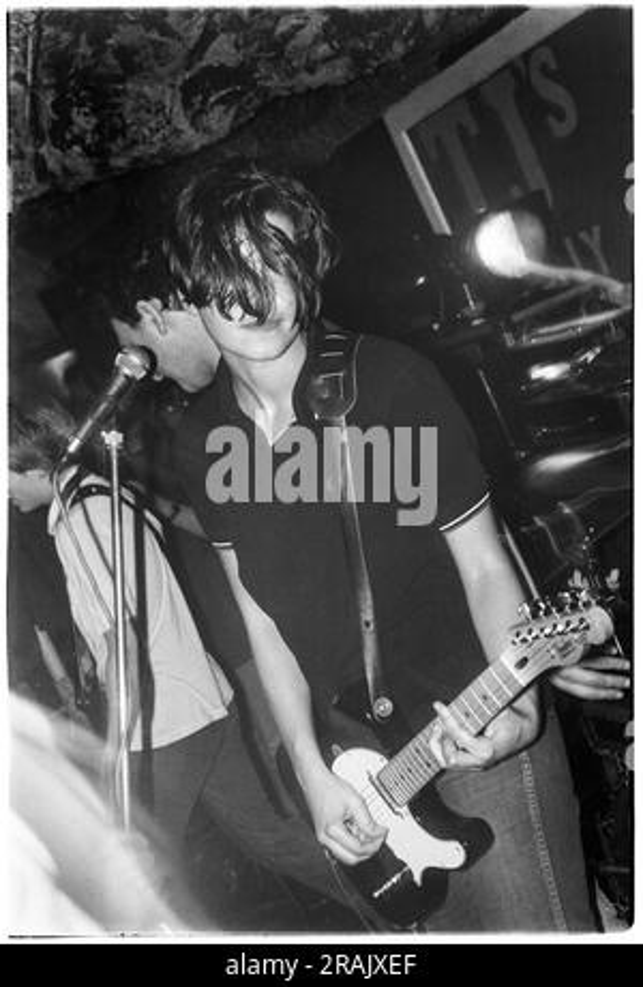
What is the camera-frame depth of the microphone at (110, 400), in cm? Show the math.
Edges: (153, 356), (61, 461)
Physical span parallel to the image plane ≈ 26.9 cm
Span in pixels = sqrt((153 - 61)^2 + (461 - 356)^2) = 140 px
Focal length ≈ 1120 px
Depth = focal length * physical span / span in pixels = 1120 * 26.9 / 140 = 215.2 cm
